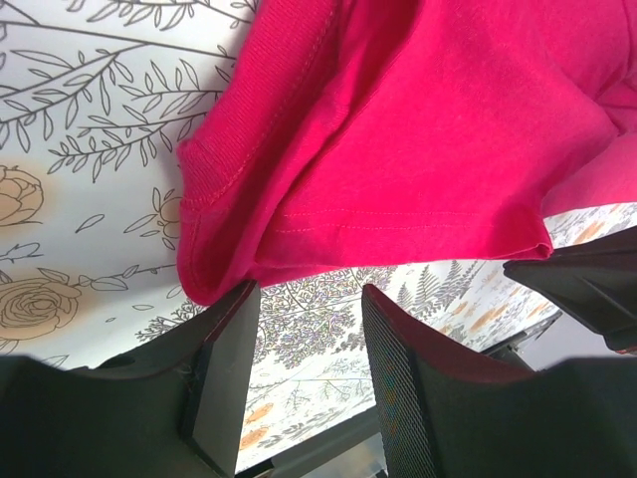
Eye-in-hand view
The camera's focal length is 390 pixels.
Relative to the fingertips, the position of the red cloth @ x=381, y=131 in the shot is higher.
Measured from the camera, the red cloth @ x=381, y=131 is 0.13 meters away.
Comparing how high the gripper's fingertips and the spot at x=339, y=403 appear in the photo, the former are higher.
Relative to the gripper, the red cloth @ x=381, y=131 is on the right.
